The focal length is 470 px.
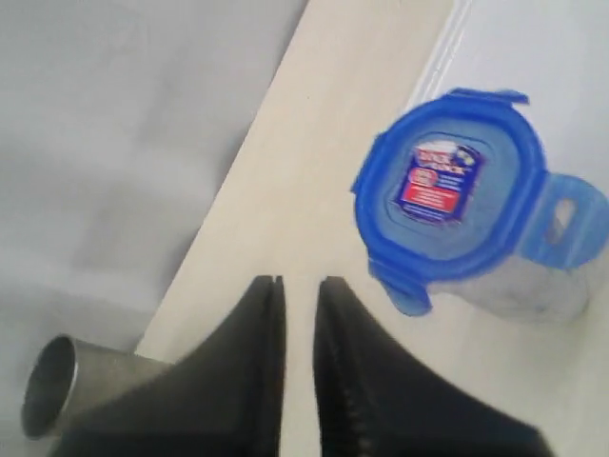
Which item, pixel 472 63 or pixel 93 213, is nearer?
pixel 472 63

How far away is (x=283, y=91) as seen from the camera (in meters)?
0.604

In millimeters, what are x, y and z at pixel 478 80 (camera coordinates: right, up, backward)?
(152, 110, -409)

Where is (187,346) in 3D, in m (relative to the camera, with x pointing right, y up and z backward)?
(-0.135, -0.163, -0.553)

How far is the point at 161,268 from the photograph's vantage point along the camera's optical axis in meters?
0.591

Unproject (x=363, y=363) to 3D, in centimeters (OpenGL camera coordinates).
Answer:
(1.0, -2.5, -7.6)

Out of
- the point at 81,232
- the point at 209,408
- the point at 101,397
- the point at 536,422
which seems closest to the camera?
the point at 209,408

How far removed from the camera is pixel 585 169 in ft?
1.073

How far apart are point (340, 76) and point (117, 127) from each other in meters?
0.253

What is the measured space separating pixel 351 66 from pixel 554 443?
400 millimetres

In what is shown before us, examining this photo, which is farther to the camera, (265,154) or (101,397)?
(265,154)

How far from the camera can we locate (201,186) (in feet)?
1.959

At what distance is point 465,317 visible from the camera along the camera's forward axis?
347 mm

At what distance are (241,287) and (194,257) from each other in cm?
11.3

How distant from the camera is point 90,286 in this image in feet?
1.771

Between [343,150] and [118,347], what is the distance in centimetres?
36.8

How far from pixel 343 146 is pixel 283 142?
0.328ft

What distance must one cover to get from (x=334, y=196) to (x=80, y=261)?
0.292 meters

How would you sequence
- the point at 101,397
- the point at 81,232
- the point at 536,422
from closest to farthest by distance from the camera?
the point at 536,422, the point at 101,397, the point at 81,232

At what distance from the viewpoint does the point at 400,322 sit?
0.381 metres

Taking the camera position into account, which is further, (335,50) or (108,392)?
(335,50)

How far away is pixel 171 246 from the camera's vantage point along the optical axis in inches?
23.35

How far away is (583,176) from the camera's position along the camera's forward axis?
0.325 meters
